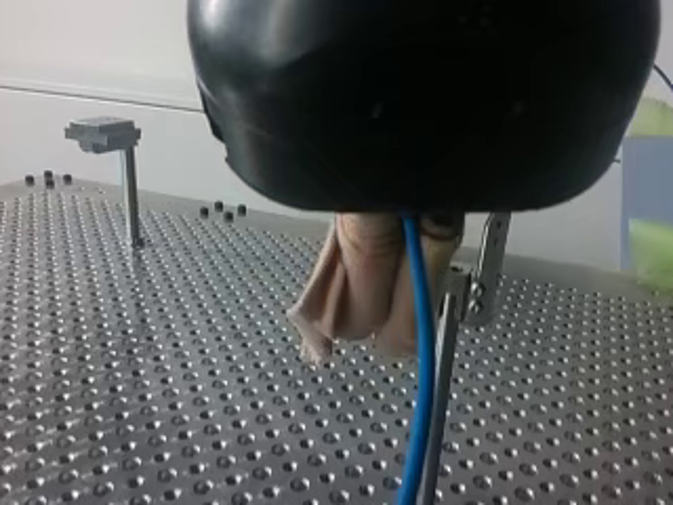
Operator: What's the depth to the post at (451, 306) (millimetres)?
Robot: 239 mm
Operator: So is pixel (188, 344) further from the camera than 200 mm, would you say?
Robot: yes
Operator: How far apart are pixel (188, 344) and the post at (451, 306) in real space, point to point (millimetres)?
Robot: 239 mm
Operator: Can you tell me which is farther away, pixel (615, 276) or pixel (627, 200)?
Robot: pixel (627, 200)
Operator: Pixel (13, 264) — depth (millimetres)?
Robot: 542 mm
Operator: What depth does the camera see pixel (112, 190) at (millimetres)?
Robot: 765 mm
